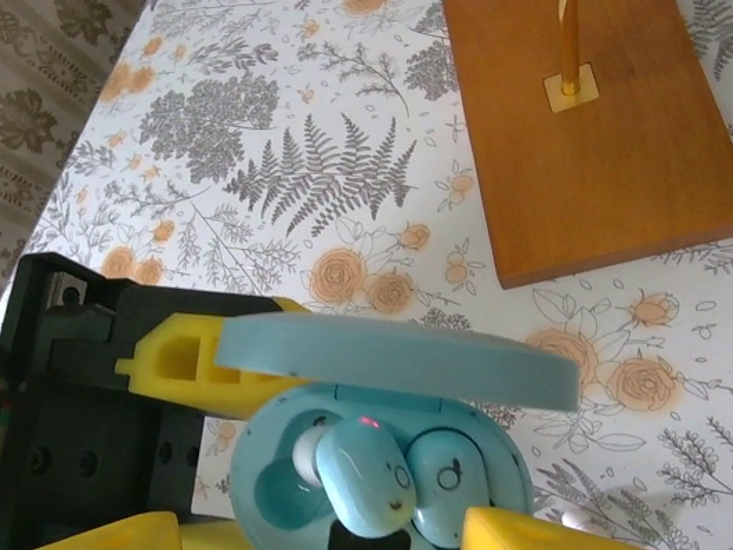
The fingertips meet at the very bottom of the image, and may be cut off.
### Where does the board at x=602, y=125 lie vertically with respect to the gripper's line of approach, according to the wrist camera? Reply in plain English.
It's 5.0 centimetres up.

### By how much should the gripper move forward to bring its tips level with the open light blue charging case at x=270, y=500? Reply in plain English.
Approximately 1.4 centimetres.

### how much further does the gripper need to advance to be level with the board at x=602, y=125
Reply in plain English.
Approximately 24.2 centimetres.

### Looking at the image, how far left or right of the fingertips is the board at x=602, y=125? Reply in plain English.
It's 15.8 centimetres to the right.

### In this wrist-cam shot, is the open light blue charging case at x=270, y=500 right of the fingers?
no

